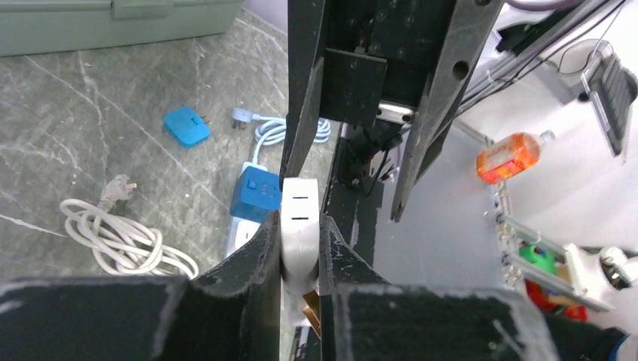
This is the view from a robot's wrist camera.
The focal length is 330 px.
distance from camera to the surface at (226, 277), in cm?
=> Looks like 7.8 cm.
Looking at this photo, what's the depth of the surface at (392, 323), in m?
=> Roughly 0.032 m from the viewpoint.
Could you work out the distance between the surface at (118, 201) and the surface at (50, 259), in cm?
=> It's about 10.1 cm.
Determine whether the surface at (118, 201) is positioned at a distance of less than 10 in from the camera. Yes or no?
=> no
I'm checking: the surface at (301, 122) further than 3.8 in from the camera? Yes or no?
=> yes
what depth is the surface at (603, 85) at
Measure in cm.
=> 60.0 cm.
